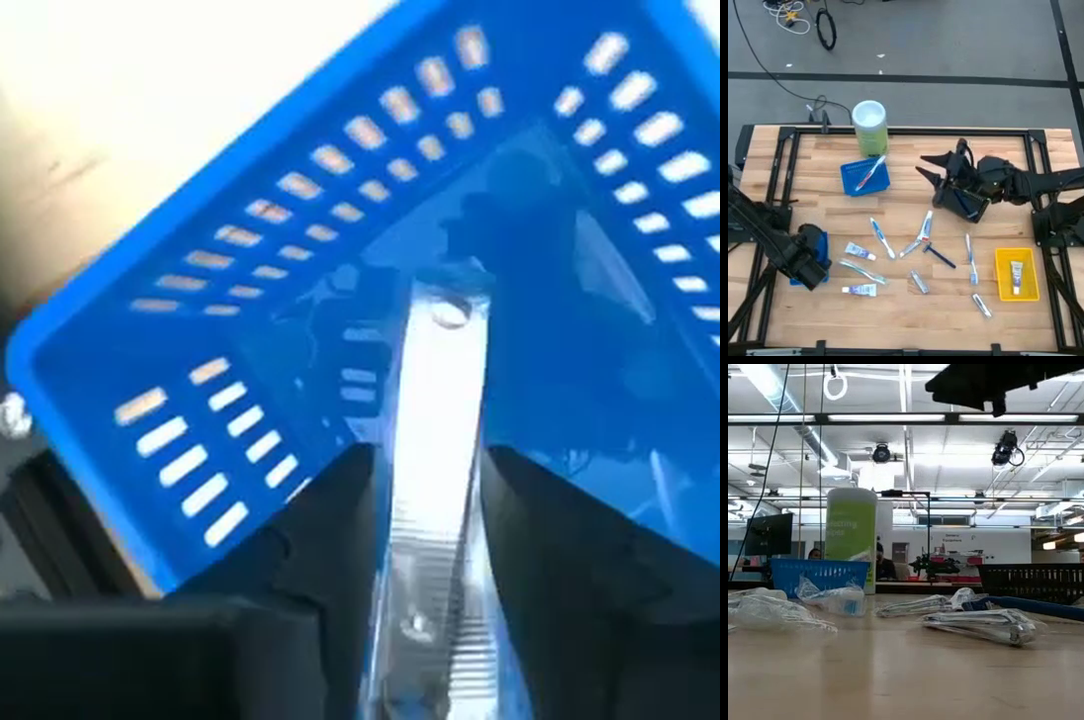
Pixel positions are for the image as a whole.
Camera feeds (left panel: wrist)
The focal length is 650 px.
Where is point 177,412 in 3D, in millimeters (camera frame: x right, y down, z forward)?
(-37, 11, 134)

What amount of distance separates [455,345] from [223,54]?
93 mm

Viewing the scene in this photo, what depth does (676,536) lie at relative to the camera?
0.146 meters

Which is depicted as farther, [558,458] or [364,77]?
[558,458]

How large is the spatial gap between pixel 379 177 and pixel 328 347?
4.6 centimetres

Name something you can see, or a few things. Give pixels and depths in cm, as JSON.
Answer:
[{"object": "blue slotted tray", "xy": [231, 301], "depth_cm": 13.5}]

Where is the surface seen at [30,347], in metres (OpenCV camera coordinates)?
(-0.054, -0.002, 0.106)

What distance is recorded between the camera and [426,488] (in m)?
0.098

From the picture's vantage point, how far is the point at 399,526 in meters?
0.097

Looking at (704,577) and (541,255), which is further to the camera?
(541,255)

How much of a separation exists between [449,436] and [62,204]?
119mm

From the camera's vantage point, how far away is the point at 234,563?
6.7cm

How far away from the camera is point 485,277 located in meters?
0.144

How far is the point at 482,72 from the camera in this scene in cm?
10.8

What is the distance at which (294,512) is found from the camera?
8.0cm

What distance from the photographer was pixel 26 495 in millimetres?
161

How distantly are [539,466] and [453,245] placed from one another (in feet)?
0.214

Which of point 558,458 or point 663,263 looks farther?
point 558,458
